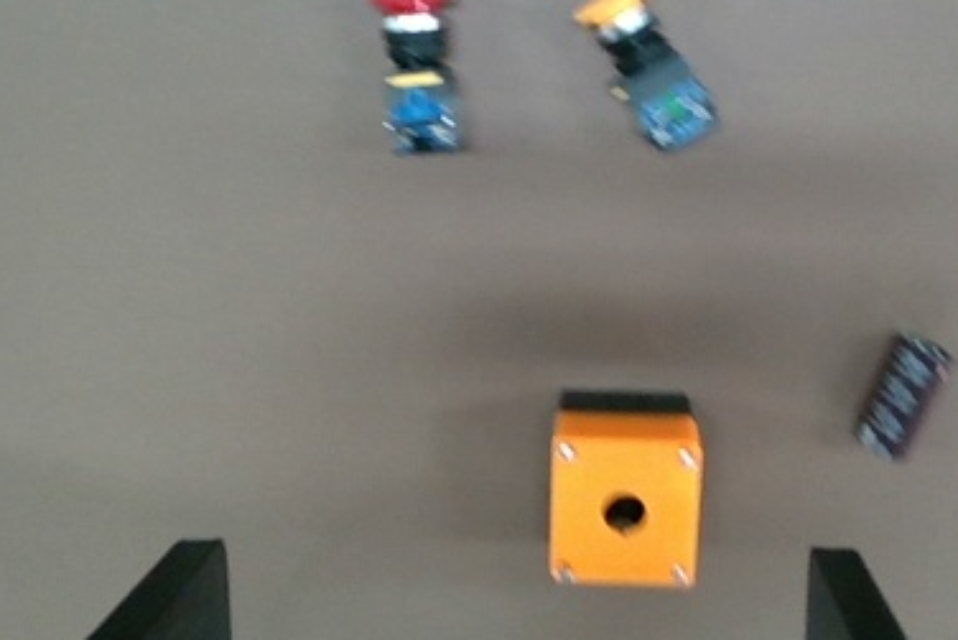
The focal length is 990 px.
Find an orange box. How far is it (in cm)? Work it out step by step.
Location: (625, 490)
Endpoints: (621, 584), (629, 395)
Span in the image = sqrt((629 - 621)**2 + (584 - 395)**2) = 189 px
Actual span ~ 9.6 cm
Distance = focal length * actual span / span in the image = 990 * 9.6 / 189 = 50.3 cm
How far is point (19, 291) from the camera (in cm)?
53.6
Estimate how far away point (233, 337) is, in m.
0.540
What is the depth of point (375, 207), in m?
0.522
